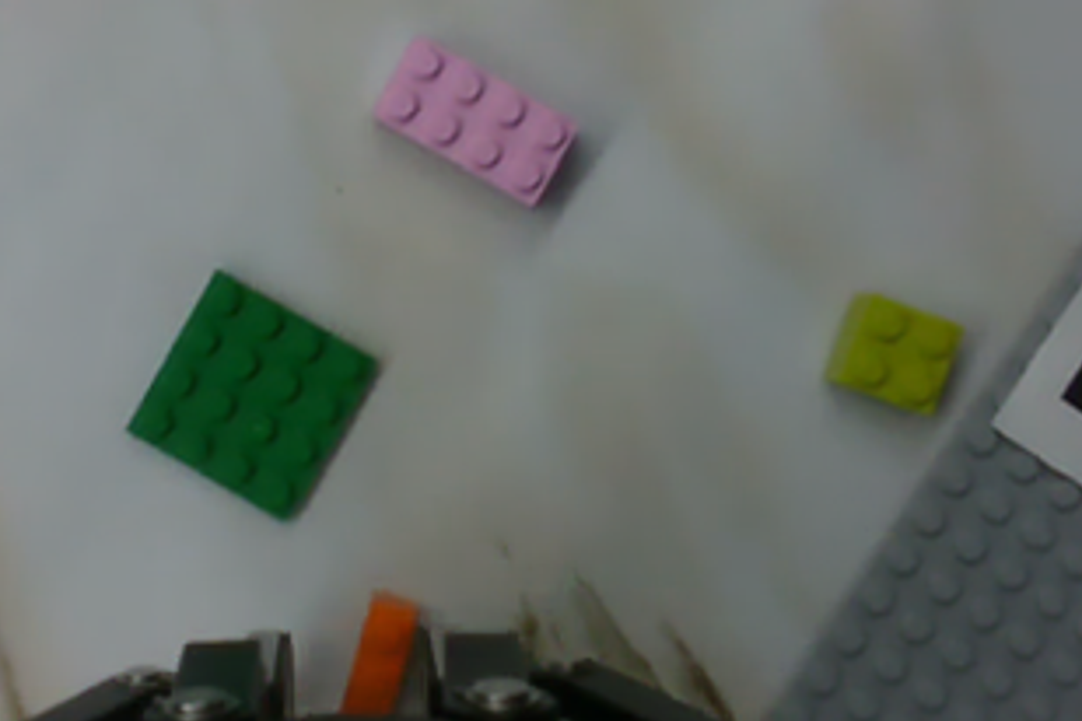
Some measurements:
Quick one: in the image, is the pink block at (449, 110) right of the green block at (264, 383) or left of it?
Right
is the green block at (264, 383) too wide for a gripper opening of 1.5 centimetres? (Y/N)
Y
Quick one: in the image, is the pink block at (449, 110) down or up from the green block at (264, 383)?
Up
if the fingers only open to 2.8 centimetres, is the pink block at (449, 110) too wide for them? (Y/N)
N
